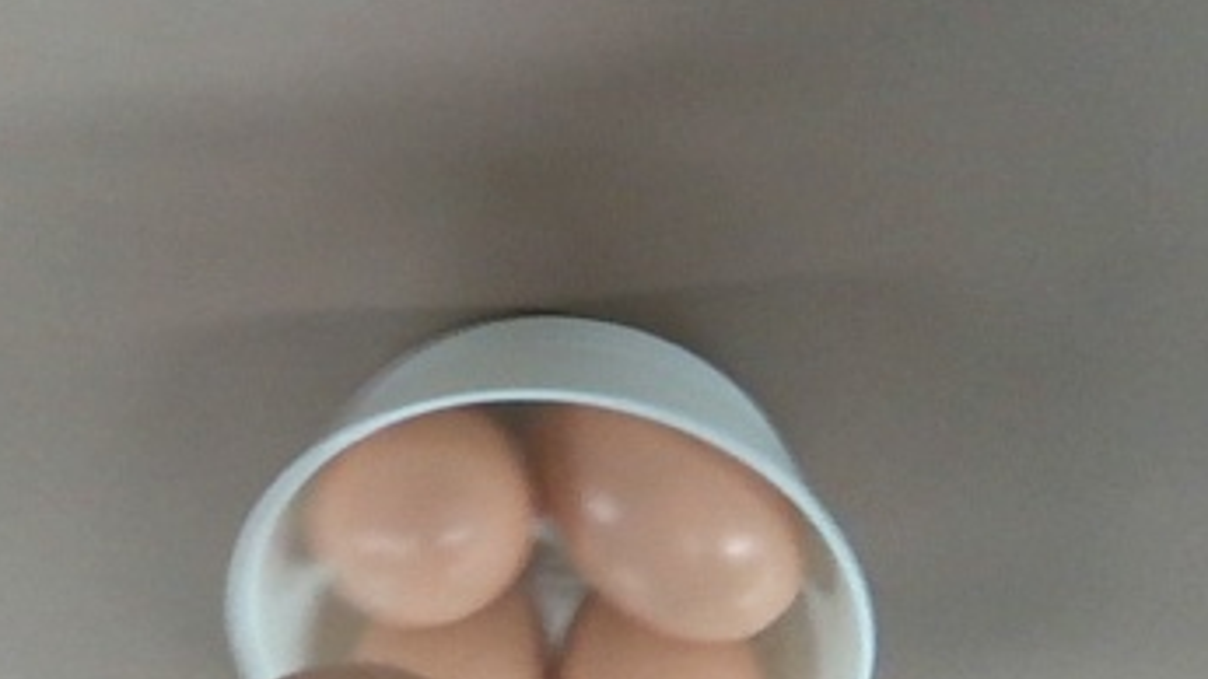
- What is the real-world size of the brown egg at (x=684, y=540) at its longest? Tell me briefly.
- Approximately 2.1 inches.
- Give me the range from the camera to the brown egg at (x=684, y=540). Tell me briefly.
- Depth: 9.3 inches.
